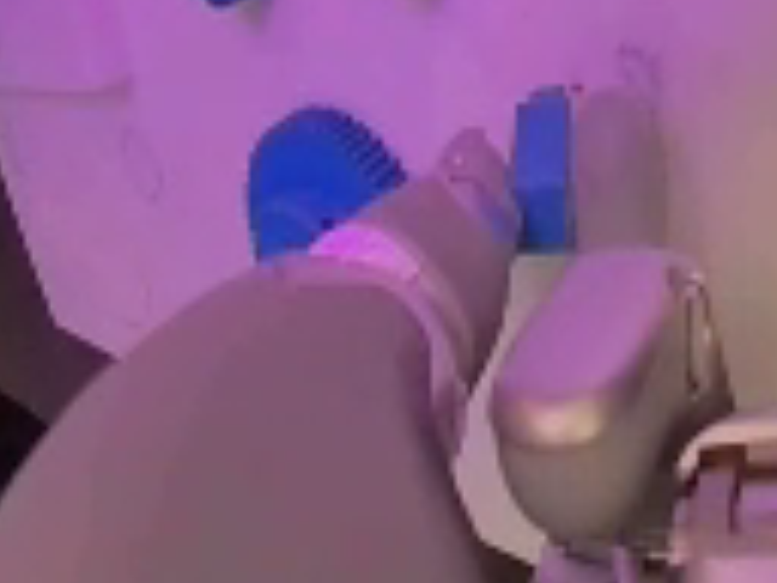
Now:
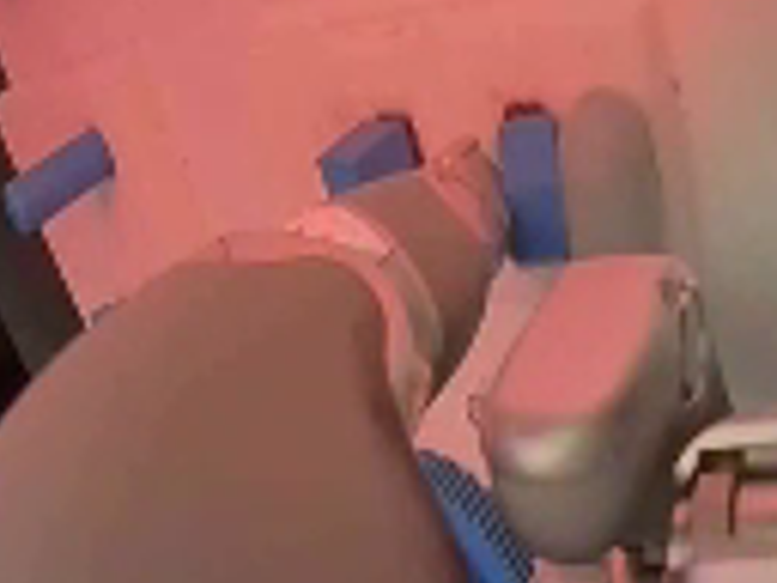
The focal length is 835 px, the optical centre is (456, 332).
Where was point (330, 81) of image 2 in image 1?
out of view
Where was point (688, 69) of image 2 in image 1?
out of view
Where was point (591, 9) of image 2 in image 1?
out of view
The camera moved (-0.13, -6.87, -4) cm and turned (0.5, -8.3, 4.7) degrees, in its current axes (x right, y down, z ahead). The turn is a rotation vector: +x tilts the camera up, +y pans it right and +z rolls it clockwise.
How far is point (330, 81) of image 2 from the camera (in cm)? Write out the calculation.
Match in image 1: out of view, so can't triangulate
Depth by eye ≈ 18.4 cm
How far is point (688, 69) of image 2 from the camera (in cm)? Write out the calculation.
Match in image 1: out of view, so can't triangulate
Depth by eye ≈ 13.2 cm
